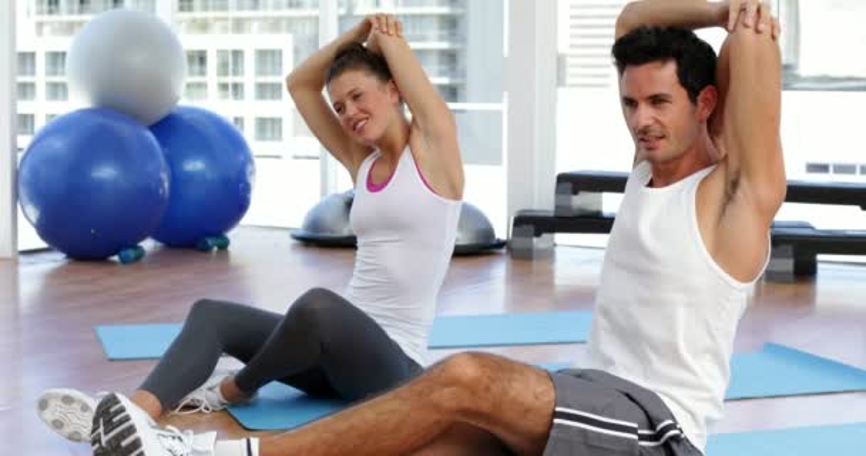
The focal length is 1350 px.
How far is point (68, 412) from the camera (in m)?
2.88
